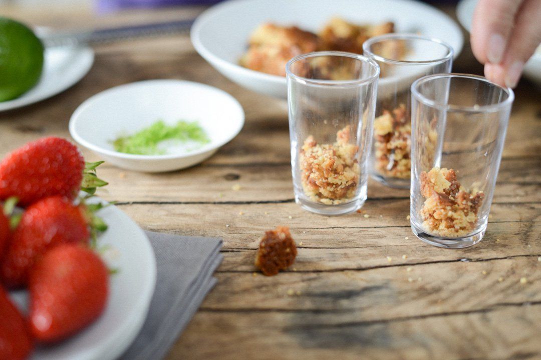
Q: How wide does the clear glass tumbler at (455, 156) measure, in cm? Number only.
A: 4.5
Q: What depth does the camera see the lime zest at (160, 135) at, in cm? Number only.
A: 51.3
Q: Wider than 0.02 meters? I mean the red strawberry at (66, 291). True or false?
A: True
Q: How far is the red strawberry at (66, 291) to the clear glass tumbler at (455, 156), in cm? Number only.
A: 21.0
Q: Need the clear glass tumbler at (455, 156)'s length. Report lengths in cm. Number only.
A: 8.9
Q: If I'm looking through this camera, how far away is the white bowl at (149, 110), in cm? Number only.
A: 54.9
